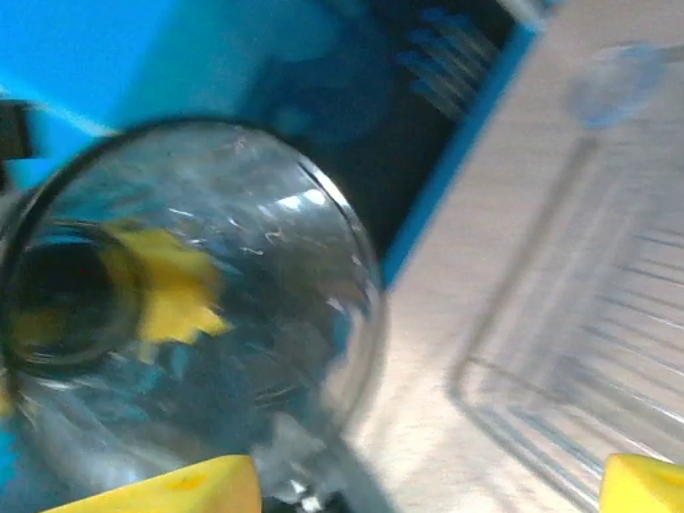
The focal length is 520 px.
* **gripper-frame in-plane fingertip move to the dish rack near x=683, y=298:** 20.6 centimeters to the right; 11.7 centimeters down
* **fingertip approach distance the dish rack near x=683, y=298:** 29.8 centimeters
